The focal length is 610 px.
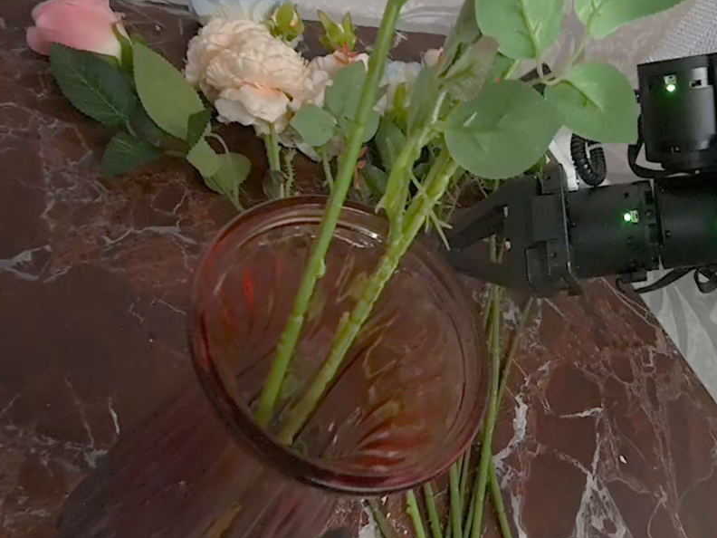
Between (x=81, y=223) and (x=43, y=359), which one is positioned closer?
(x=43, y=359)

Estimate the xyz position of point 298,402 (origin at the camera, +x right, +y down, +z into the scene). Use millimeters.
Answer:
(-18, 45, 245)

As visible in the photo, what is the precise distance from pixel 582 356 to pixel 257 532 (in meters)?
0.42

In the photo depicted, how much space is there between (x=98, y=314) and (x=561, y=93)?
12.47 inches

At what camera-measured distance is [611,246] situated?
1.155 ft

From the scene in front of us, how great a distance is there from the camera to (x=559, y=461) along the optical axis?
49.9 centimetres

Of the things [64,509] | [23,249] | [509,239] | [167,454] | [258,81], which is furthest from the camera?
[258,81]

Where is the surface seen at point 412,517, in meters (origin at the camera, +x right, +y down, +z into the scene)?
(0.040, 0.151, 0.419)

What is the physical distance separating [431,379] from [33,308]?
26.7 cm

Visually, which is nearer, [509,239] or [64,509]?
[64,509]

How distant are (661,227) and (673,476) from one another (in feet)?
1.05

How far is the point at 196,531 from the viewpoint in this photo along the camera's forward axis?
0.823 feet

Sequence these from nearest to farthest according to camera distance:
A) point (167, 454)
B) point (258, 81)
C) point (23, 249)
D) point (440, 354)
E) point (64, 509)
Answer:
point (440, 354) < point (167, 454) < point (64, 509) < point (23, 249) < point (258, 81)

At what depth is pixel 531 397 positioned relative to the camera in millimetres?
525

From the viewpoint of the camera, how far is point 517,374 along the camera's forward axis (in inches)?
20.90

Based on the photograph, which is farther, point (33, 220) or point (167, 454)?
point (33, 220)

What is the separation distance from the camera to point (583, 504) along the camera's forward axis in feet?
1.59

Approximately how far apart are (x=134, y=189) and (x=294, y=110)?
4.77 inches

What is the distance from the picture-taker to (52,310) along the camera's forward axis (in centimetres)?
41.5

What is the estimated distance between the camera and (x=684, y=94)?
30.7cm

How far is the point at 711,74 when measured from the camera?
0.30m

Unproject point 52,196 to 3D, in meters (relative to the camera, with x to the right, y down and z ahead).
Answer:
(-0.176, -0.045, 0.453)

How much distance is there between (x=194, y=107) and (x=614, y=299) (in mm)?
457
